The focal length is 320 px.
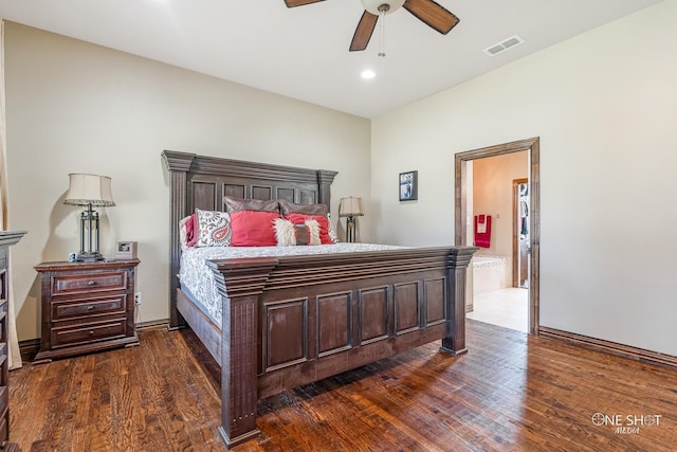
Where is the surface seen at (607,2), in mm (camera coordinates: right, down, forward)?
(2129, -1765, 2500)

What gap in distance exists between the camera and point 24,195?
2.80 metres

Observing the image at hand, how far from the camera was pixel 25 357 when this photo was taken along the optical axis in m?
2.65

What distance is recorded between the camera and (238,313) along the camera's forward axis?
159cm

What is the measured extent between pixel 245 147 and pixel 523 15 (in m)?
3.13

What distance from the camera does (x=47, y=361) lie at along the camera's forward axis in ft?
8.25

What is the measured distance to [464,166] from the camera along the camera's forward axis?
3969 mm

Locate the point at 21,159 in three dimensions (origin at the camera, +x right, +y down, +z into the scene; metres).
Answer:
(-2.80, -0.59, 2.79)

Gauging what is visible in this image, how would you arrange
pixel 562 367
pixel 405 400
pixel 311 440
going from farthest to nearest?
pixel 562 367 → pixel 405 400 → pixel 311 440

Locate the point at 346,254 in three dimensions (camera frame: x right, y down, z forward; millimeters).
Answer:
(50, 181, 2006)

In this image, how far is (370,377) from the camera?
2285 millimetres

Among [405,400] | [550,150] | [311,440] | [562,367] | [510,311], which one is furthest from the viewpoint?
[510,311]

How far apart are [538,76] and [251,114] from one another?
3.27 m

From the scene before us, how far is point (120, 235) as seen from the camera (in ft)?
10.5

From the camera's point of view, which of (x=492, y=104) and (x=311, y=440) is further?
(x=492, y=104)

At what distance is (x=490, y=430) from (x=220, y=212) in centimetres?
305

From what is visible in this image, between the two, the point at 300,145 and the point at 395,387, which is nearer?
the point at 395,387

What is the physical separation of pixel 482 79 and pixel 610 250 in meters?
2.26

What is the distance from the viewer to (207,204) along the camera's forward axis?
3648 millimetres

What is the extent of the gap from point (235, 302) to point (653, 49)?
12.1 feet

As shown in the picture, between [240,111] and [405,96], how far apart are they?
221 cm

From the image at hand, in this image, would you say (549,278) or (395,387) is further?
(549,278)

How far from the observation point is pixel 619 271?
2723mm
